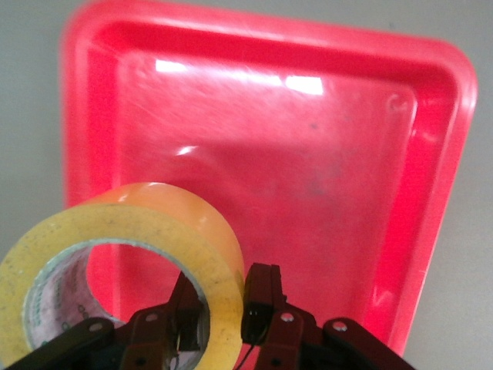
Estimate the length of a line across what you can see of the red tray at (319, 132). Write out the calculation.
Actual size ≈ 26.8 cm
Edge pixels: (62, 92), (445, 204)
Size in the image = sqrt((445 - 62)^2 + (204 - 92)^2) = 399 px
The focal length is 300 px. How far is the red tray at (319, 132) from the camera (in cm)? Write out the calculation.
Distance = focal length * actual size / size in the image = 300 * 26.8 / 399 = 20.2 cm
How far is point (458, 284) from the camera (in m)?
0.259
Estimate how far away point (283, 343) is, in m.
0.088
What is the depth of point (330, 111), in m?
0.219
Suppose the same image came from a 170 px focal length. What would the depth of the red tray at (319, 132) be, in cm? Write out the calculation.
Distance = focal length * actual size / size in the image = 170 * 26.8 / 399 = 11.4 cm
